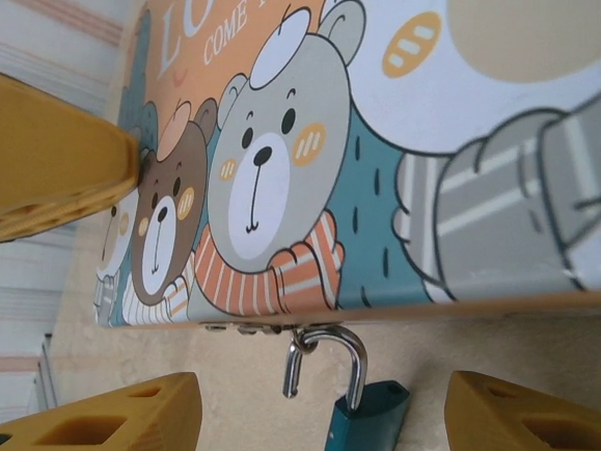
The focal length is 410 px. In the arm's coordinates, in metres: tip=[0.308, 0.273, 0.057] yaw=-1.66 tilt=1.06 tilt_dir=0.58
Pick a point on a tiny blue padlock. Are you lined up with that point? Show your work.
Tiny blue padlock: pixel (367, 417)
Spot straight below the gripper: (430, 391)
Gap right in the image ~ -0.007 m
Gap up in the image ~ -0.006 m
Image right, in the arm's axes = (cos(yaw), sin(yaw)) = (cos(-1.66), sin(-1.66)) = (-0.089, -0.996)
Image up, in the arm's axes = (-sin(yaw), cos(yaw)) = (0.996, -0.089)
Move = gap right * image right + gap up * image up = -0.007 * (-0.089, -0.996) + (-0.006) * (0.996, -0.089) = (-0.005, 0.008) m
Goal = tip + move = (0.308, 0.273) + (-0.005, 0.008) = (0.303, 0.281) m
Distance to move = sqrt((-0.005)**2 + 0.008**2) = 0.009 m
Lined up (within 0.02 m)? 0.009 < 0.02, so yes
